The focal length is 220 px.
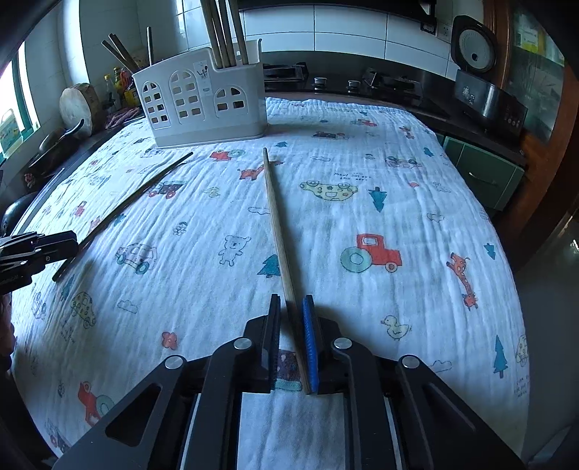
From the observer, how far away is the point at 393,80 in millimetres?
574

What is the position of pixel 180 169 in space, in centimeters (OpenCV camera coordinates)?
(-13.3, -9.4, 23.9)

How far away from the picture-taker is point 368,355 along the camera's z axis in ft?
0.228

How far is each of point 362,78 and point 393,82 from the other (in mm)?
223

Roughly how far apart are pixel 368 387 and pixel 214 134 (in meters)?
0.325

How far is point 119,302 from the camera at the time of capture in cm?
13.1

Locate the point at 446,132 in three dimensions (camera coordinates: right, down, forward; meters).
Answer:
(0.467, -0.337, 0.472)

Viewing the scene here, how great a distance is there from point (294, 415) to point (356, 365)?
2.22 inches

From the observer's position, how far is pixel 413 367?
0.198 feet

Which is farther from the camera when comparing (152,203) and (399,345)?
(152,203)

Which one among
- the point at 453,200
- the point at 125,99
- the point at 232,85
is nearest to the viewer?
the point at 453,200

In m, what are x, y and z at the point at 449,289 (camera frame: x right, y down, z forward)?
(0.117, 0.031, 0.129)

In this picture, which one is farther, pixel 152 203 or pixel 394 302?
pixel 152 203

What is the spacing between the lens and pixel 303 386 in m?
0.099

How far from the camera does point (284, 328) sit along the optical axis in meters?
0.121

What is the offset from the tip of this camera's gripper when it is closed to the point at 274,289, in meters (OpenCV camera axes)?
(-0.010, -0.010, 0.008)

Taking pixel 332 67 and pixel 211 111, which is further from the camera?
pixel 332 67

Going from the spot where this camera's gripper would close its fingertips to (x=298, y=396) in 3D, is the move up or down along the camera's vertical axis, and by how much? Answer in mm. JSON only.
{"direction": "down", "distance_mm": 42}

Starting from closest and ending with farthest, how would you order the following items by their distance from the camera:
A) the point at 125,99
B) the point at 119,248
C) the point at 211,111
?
the point at 119,248 < the point at 211,111 < the point at 125,99

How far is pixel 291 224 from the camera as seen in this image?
0.563ft

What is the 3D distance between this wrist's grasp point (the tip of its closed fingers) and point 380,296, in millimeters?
57

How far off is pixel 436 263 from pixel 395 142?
8.54 inches

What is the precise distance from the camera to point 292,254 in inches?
6.06

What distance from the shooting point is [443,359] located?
0.325 ft

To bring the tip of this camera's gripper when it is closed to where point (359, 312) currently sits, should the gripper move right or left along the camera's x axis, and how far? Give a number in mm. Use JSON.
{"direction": "right", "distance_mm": 41}

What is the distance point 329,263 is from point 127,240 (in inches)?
7.12

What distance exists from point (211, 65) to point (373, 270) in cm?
28.7
